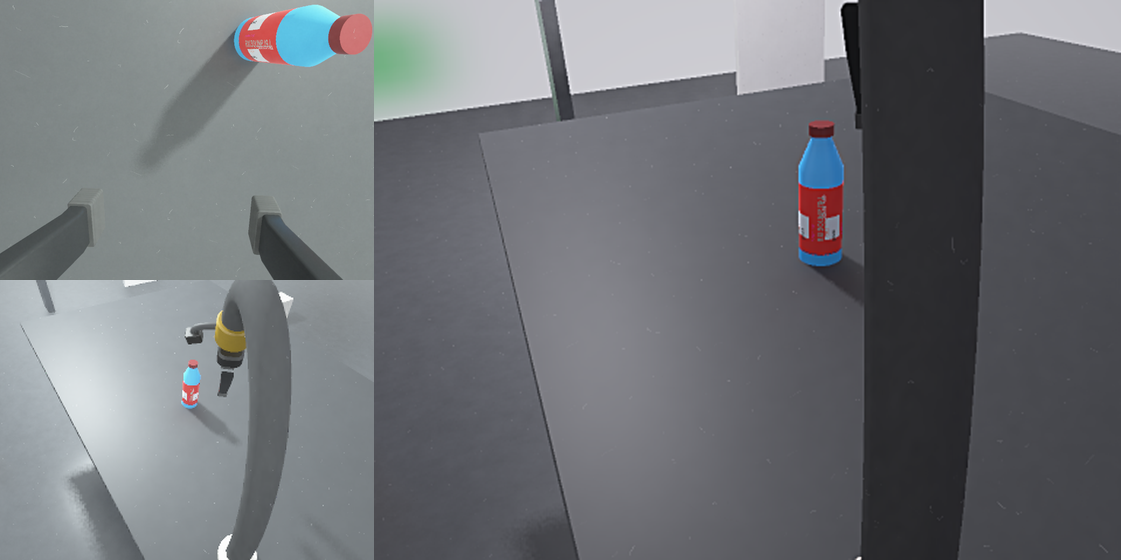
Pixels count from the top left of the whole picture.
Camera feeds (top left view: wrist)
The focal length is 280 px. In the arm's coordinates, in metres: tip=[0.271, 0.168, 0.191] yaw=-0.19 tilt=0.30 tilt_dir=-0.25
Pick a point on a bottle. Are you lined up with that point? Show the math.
Bottle: pixel (301, 36)
Going straight down, the gripper lands at: (137, 109)
Gap right in the picture: about 0.135 m
Gap up in the picture: about 0.091 m
Picture right, in the arm's axes = (cos(yaw), sin(yaw)) = (cos(-0.19), sin(-0.19)) = (0.982, -0.189)
Picture up, in the arm's axes = (-sin(yaw), cos(yaw)) = (0.189, 0.982)
Move = gap right * picture right + gap up * picture up = 0.135 * (0.982, -0.189) + 0.091 * (0.189, 0.982) = (0.150, 0.064) m
Goal = tip + move = (0.271, 0.168) + (0.150, 0.064) = (0.421, 0.232) m
Length of the move = sqrt(0.150^2 + 0.064^2) = 0.163 m
Lined up (within 0.02 m)? 0.163 >= 0.02, so no
